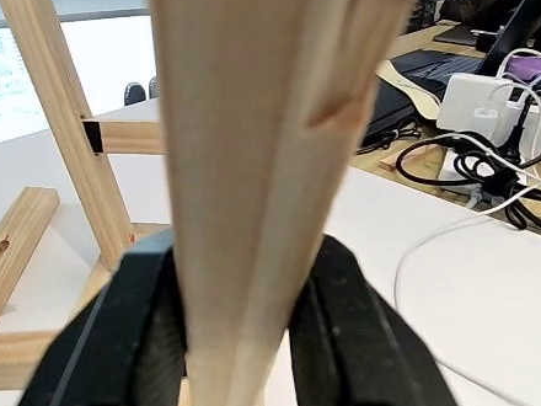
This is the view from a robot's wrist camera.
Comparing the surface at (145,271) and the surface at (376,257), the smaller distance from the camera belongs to the surface at (145,271).
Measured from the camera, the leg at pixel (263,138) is 5.0cm away.
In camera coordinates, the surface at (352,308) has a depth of 6.3cm.
